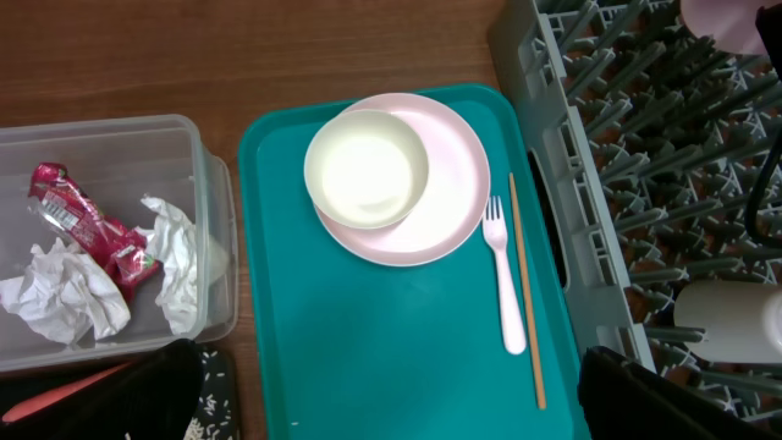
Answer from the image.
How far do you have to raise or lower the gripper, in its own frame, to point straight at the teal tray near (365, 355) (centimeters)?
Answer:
The up/down move of the end effector in its own frame that lines it up with the teal tray near (365, 355) is 21.8 centimeters down.
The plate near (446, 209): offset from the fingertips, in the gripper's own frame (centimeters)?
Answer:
The fingertips will meet the plate near (446, 209) after a gripper-frame move of 5.7 centimeters right, 10.1 centimeters down and 31.1 centimeters forward.
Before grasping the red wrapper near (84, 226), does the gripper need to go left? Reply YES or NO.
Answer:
YES.
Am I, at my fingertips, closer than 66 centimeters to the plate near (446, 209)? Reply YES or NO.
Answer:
YES.
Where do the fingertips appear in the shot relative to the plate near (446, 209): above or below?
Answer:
In the shot, the fingertips are below the plate near (446, 209).
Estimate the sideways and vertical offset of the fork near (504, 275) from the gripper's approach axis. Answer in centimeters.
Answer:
To line the gripper up with the fork near (504, 275) in its own frame, it should move 11.3 centimeters right and 15.4 centimeters down.
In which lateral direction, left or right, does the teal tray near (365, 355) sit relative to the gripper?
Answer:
Compared with the jaws, the teal tray near (365, 355) is off to the left.
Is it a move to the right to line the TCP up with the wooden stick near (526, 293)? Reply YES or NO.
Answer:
YES.
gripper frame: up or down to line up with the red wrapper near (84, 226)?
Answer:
To aim directly at the red wrapper near (84, 226), the end effector must shift, in its own frame, down.
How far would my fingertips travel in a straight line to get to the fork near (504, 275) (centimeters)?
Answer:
Measured at the fingertips, my distance to the fork near (504, 275) is 32.8 centimeters.
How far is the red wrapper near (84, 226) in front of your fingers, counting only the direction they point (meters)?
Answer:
Moving straight along its axis, the tool tip reaches the level of the red wrapper near (84, 226) after 0.242 meters.
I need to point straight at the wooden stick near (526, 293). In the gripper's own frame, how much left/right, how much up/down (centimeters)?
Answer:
To line the gripper up with the wooden stick near (526, 293) in its own frame, it should move 13.7 centimeters right and 17.3 centimeters down.
